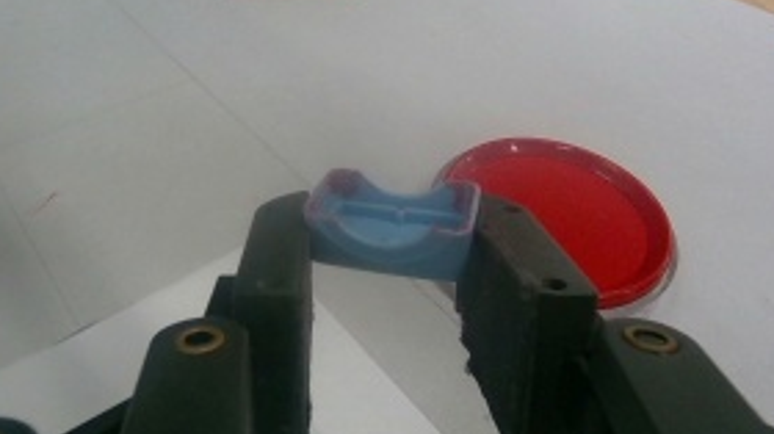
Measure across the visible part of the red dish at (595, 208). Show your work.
Real span ≈ 7.3 cm
Edges: (495, 141), (664, 280)
Apparent span = √((664 - 495)² + (280 - 141)²) = 219 px
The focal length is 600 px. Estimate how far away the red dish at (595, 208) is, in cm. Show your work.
Distance = focal length · real span / apparent span = 600 · 7.3 / 219 = 20.0 cm
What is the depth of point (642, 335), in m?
0.07
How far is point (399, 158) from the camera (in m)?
0.23
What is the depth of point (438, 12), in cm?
32.3
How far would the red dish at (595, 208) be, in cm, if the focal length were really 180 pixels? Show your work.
Distance = focal length · real span / apparent span = 180 · 7.3 / 219 = 6.0 cm
